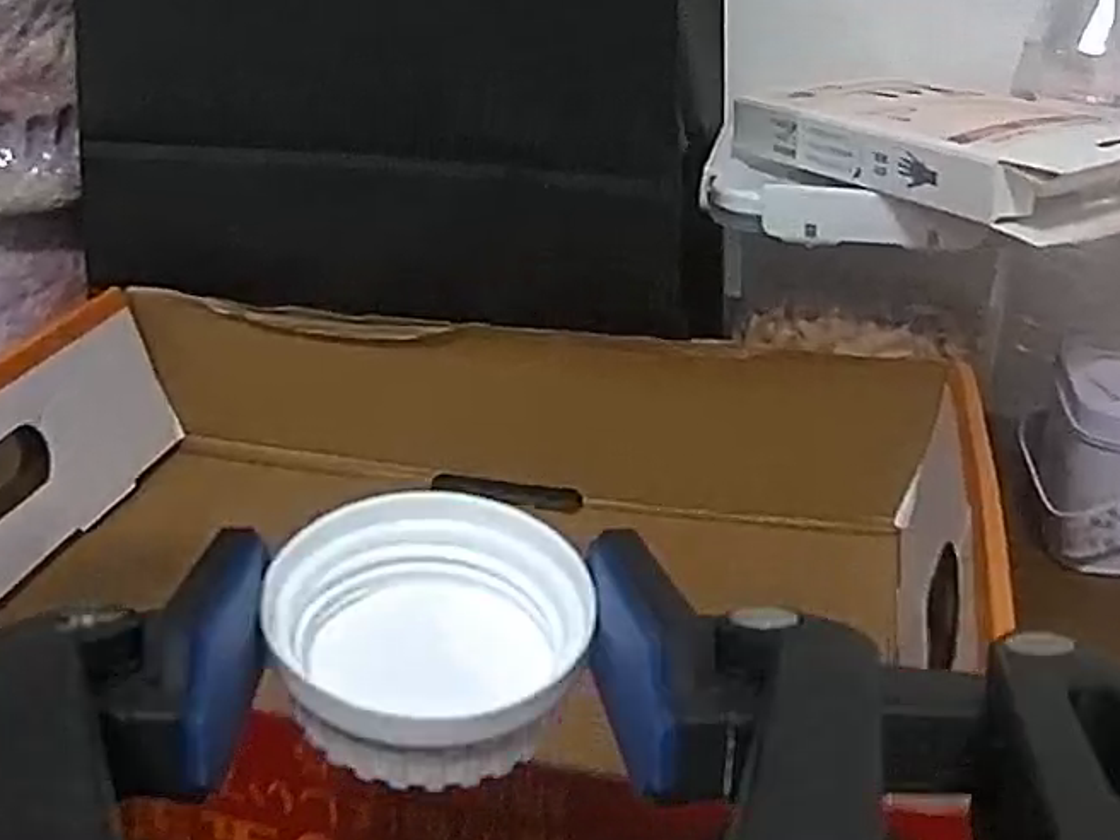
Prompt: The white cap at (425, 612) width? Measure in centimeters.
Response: Around 3.2 centimeters

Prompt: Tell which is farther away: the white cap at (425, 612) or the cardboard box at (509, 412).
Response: The cardboard box

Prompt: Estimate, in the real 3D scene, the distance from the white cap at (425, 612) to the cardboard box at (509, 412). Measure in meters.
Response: Around 0.343 meters

